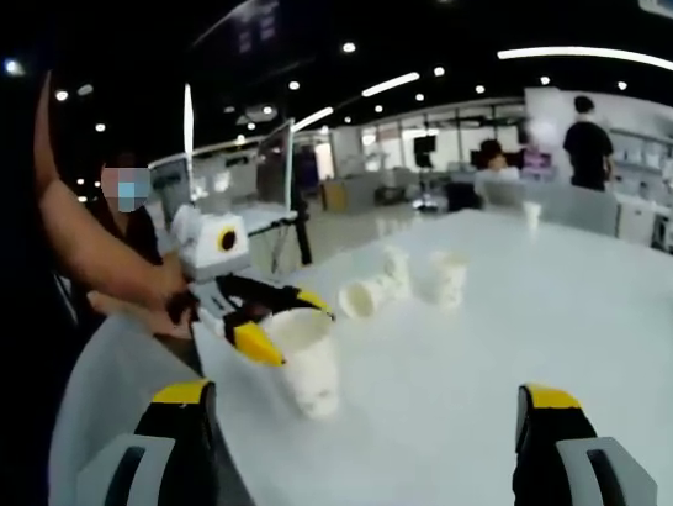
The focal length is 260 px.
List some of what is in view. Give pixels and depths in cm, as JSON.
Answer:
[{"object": "round white table", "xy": [573, 330], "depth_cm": 26.3}]

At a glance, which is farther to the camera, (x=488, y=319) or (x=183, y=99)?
(x=183, y=99)

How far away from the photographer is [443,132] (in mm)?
5075

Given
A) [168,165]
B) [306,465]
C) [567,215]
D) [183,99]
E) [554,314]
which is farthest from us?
[168,165]

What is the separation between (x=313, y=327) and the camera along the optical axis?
267 mm

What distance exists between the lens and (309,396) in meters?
0.233

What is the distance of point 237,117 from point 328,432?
592.9 centimetres

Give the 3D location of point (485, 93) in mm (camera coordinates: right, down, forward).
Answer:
(2998, -3484, 4093)

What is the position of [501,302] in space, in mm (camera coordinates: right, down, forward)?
(287, 85, 386)

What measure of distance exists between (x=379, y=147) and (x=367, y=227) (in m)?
2.355

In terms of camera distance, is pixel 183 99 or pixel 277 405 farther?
pixel 183 99

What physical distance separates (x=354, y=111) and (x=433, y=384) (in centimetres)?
606.3

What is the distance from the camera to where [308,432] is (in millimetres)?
229

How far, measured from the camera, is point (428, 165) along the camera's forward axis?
4.417m

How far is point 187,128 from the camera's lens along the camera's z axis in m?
4.352

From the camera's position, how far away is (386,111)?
5217 mm

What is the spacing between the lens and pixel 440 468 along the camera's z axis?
0.160 meters

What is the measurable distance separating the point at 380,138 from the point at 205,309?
19.379ft
